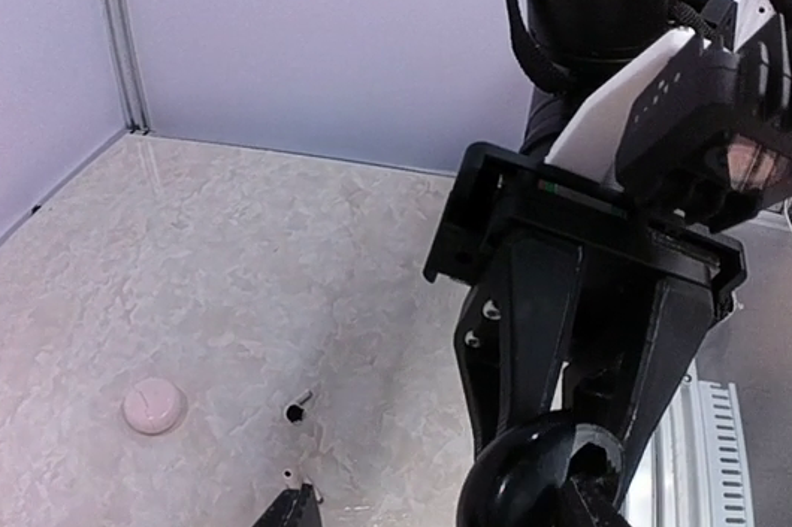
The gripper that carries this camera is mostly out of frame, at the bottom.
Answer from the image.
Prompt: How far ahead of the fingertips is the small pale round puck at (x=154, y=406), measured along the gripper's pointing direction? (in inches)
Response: Around 8.3 in forward.

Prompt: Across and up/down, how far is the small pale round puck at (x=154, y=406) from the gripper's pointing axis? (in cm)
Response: Move the gripper 21.5 cm left and 18.1 cm down.

